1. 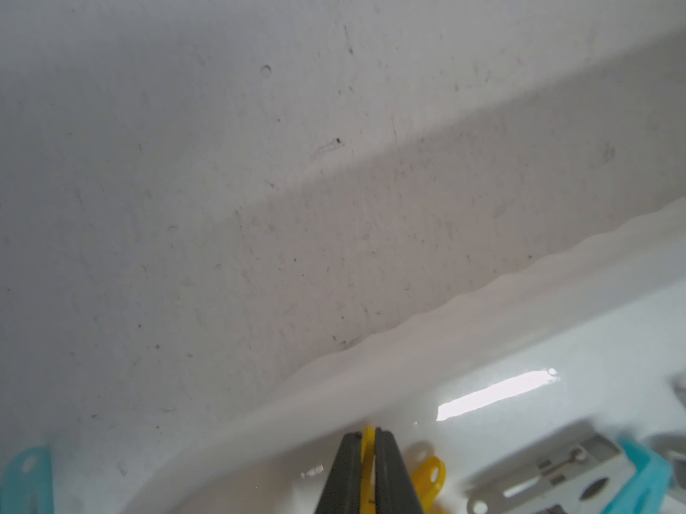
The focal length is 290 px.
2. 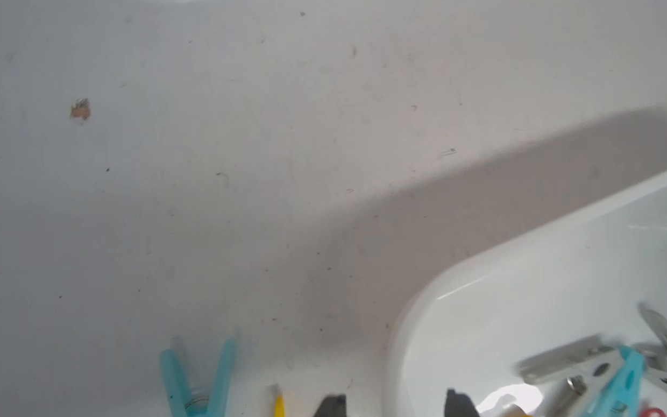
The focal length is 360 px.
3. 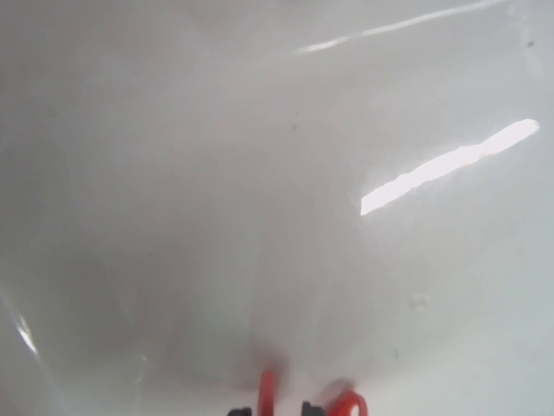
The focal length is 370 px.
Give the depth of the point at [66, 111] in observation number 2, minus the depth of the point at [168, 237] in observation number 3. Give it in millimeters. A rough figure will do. 109 millimetres
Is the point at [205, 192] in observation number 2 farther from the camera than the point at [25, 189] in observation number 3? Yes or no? Yes
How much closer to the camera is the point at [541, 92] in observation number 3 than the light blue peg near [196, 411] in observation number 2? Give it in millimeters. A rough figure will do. 92 millimetres
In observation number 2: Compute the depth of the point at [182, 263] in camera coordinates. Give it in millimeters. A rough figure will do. 191 millimetres
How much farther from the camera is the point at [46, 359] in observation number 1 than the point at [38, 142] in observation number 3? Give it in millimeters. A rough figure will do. 27 millimetres
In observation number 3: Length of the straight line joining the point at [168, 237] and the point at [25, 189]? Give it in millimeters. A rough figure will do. 36 millimetres
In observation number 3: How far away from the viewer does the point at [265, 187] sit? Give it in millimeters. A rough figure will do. 88 millimetres
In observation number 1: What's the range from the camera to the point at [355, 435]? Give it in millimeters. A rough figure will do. 87 millimetres
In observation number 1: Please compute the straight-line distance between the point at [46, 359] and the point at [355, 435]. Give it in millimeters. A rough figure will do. 117 millimetres
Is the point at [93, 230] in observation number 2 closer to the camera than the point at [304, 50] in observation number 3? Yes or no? No
